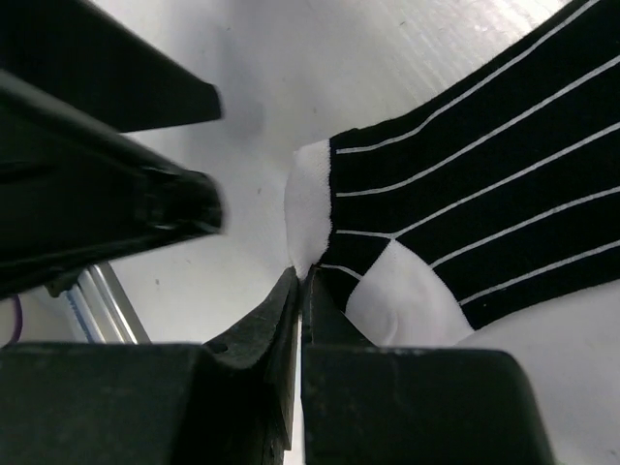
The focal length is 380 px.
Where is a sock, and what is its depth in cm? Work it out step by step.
Pixel: (452, 215)
Edges: (436, 97), (547, 299)
Apparent span = sqrt((547 - 436)^2 + (299 - 97)^2) = 230 px
Real span ≈ 8.0 cm
Depth = focal length * real span / apparent span = 380 * 8.0 / 230 = 13.2 cm
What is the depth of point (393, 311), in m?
0.15
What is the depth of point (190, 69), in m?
0.21
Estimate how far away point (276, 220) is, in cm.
19.1
